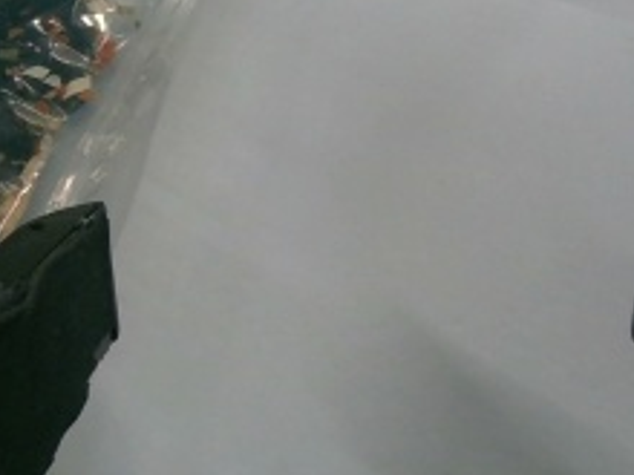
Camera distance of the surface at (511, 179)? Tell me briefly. Around 16.8 cm.
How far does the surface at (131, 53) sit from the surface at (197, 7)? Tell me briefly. 2.9 cm or so.
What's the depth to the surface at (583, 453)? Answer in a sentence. It's 13.4 cm away.
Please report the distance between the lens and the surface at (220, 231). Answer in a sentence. Its depth is about 16.7 cm.
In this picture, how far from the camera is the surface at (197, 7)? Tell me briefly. 21.3 cm, roughly.
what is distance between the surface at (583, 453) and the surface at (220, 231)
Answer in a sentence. It comes to 10.0 cm.
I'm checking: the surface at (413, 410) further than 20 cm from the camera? no
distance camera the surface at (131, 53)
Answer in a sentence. I'd estimate 20.4 cm.
